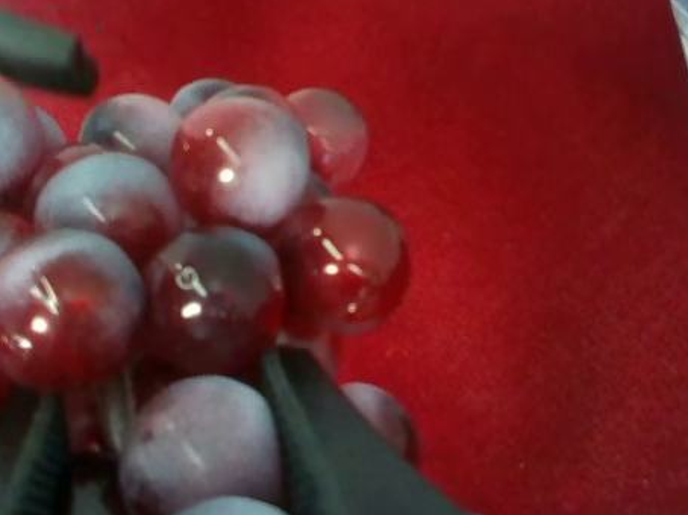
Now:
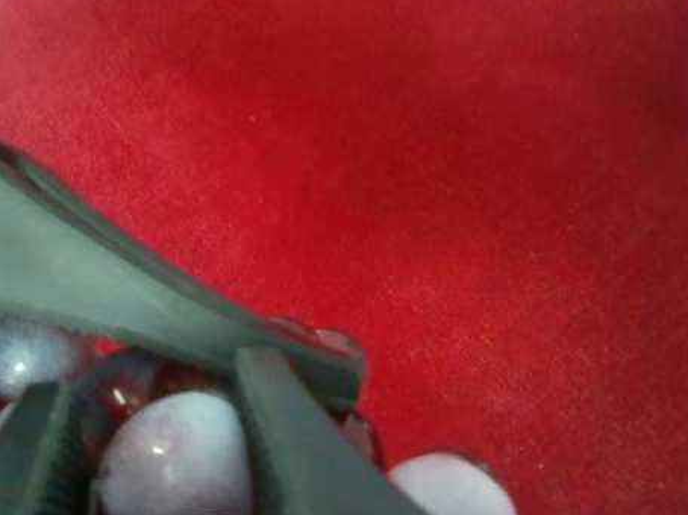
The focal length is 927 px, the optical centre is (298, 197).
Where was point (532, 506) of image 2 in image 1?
[513, 507]
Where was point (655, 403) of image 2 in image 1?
[637, 397]
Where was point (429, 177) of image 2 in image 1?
[401, 170]
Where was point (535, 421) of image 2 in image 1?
[515, 419]
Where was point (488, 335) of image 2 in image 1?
[465, 331]
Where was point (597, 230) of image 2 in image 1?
[573, 219]
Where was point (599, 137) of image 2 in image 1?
[572, 122]
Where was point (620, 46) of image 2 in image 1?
[591, 27]
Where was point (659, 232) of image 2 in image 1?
[636, 218]
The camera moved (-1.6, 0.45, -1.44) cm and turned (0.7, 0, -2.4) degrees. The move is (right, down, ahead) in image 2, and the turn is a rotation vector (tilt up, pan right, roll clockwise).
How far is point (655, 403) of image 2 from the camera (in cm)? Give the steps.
Match in image 1: (637, 397)
Lens distortion: small
Without the rotation = (637, 397) rotated by (-0.7, 0, 2.4) degrees = (629, 423)
Parallax in x = 629 − 655 = -26 px
Pixels from centre = 629 − 298 = 331 px
Depth = (focal length × move right − pixels from centre × move ahead) ÷ parallax = (927 × (-1.6) − 331 × (-1.44)) ÷ (-26) = (-1483.2 − (-476.64)) ÷ (-26) = -1006.56 ÷ (-26) = 38.7 cm
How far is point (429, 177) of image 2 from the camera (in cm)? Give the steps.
Match in image 1: (401, 170)
Lens distortion: small
Without the rotation = (401, 170) rotated by (-0.7, 0, 2.4) degrees = (402, 186)
Parallax in x = 402 − 429 = -27 px
Pixels from centre = 402 − 298 = 104 px
Depth = (focal length × move right − pixels from centre × move ahead) ÷ parallax = (927 × (-1.6) − 104 × (-1.44)) ÷ (-27) = (-1483.2 − (-149.76)) ÷ (-27) = -1333.44 ÷ (-27) = 49.4 cm
